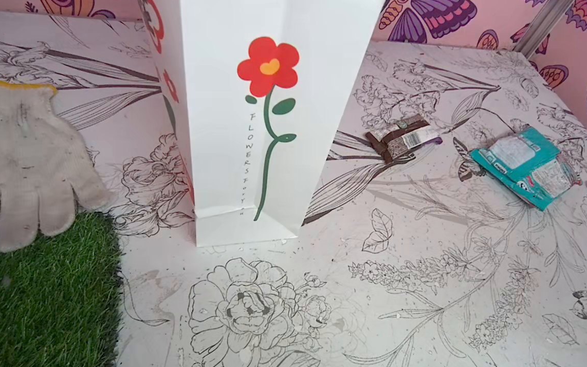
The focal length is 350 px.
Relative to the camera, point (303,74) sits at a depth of 0.237 m.
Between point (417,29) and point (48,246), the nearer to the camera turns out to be point (48,246).
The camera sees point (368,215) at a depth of 0.435 m.
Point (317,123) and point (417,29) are 0.594 m apart.
